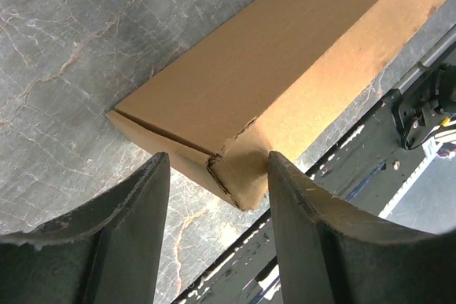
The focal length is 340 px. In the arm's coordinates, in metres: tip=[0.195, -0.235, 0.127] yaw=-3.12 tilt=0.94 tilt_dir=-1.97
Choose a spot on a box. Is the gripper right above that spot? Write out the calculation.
Box: pixel (276, 76)
Going straight down, the gripper lands at: (217, 158)
Offset right in the picture ≈ 0.034 m
Offset up in the picture ≈ 0.037 m
Picture right, in the arm's axes = (cos(yaw), sin(yaw)) = (cos(-3.12), sin(-3.12)) = (-1.000, -0.022)
Picture up, in the arm's axes = (-sin(yaw), cos(yaw)) = (0.022, -1.000)
Move = offset right · picture right + offset up · picture up = 0.034 · (-1.000, -0.022) + 0.037 · (0.022, -1.000) = (-0.033, -0.038) m
Target = tip + move = (0.195, -0.235) + (-0.033, -0.038) = (0.162, -0.273) m
Distance to move = √((-0.033)² + (-0.038)²) = 0.050 m
Lined up (within 0.02 m)? 0.050 ≥ 0.02, so no
